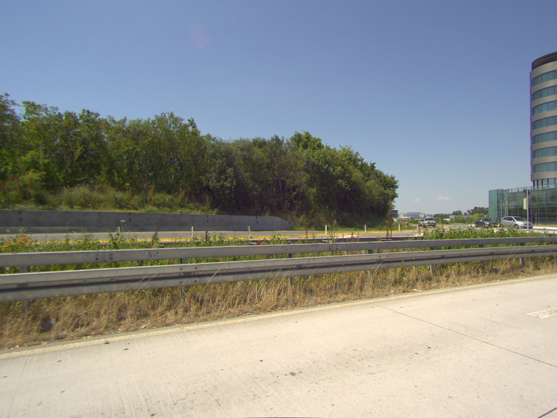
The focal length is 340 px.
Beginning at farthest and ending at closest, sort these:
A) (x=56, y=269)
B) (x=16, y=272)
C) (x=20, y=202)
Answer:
(x=20, y=202), (x=56, y=269), (x=16, y=272)

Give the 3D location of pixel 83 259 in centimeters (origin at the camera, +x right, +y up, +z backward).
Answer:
(-264, -65, -467)

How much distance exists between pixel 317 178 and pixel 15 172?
83.5 feet

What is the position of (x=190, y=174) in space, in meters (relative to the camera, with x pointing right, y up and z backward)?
(-6.66, 2.52, -26.02)

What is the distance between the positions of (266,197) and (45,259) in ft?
82.2

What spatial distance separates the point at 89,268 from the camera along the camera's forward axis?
16.8ft

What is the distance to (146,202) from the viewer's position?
21.9 m

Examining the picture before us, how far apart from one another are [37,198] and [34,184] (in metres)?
0.76

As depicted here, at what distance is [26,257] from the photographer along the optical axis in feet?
14.3

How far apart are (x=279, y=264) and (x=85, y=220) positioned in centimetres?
1637

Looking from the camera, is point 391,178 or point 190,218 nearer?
point 190,218

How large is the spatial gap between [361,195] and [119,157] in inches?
1375

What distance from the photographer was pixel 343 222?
35.9 meters

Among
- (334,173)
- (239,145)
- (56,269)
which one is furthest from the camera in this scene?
(334,173)

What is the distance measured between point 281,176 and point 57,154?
1808cm

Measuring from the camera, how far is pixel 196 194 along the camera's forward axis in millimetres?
25409

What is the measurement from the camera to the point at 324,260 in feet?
20.8

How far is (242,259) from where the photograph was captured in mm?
5512

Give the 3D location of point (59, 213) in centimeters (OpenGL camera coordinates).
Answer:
(-1134, -22, -1794)

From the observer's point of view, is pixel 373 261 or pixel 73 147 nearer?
pixel 373 261

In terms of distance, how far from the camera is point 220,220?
24308 mm

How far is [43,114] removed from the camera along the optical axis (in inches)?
853

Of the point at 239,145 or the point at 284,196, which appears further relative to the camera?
the point at 284,196
